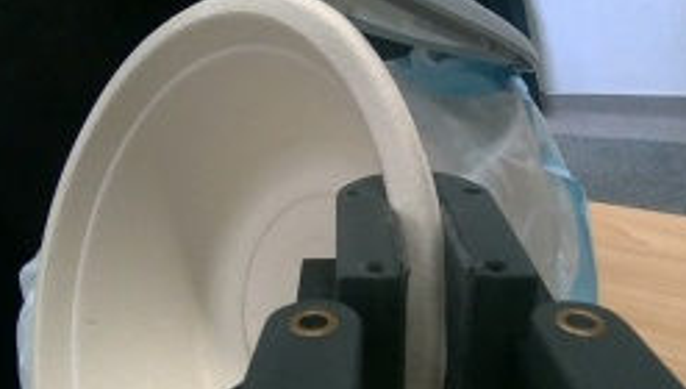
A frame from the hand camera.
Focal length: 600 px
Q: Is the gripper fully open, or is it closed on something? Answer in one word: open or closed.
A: Closed
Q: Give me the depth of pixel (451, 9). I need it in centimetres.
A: 19.0 centimetres.
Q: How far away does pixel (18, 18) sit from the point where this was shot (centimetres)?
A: 117.3 centimetres.
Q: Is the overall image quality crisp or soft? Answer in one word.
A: Soft
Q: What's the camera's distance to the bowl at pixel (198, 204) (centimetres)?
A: 20.4 centimetres.
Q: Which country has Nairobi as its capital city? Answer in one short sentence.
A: Nairobi is the capital of Kenya.
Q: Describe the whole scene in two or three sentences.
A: A black two-fingered gripper is pinching the rim of a cream-coloured bowl that is tilted on its side. Behind it is a translucent plastic bag with a bluish edge, hanging below a pale rim. A wooden surface shows at the right, with a grey floor and a pale wall beyond it.
